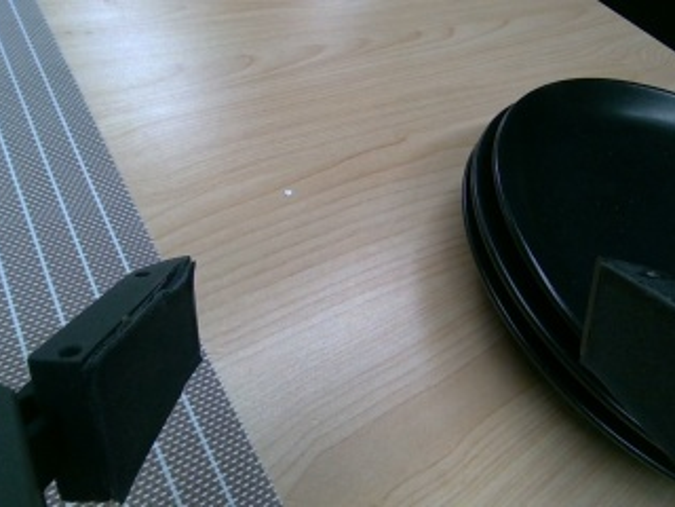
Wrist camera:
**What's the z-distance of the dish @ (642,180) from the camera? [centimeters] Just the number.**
21.9

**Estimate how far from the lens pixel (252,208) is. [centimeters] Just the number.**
20.8

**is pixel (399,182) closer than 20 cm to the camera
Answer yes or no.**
no

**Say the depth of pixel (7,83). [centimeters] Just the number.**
22.4

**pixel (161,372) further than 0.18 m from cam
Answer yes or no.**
no

